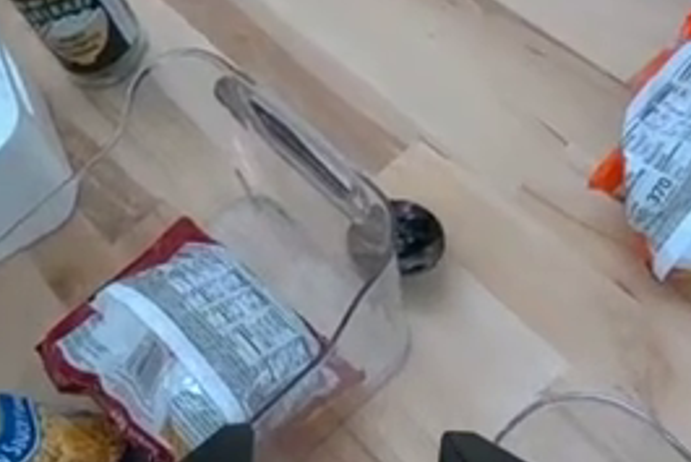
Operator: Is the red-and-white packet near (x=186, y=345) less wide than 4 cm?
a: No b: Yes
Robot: a
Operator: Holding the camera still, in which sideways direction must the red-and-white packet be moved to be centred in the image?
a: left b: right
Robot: b
